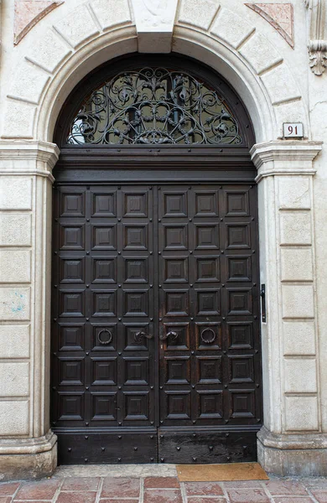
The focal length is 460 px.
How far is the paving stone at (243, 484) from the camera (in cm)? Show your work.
Edges: (223, 484), (264, 482)
Actual size: about 41.5 cm
Apparent size = sqrt((264 - 223)^2 + (484 - 482)^2) = 41 px
Distance = focal length * actual size / apparent size = 460 * 41.5 / 41 = 465.6 cm
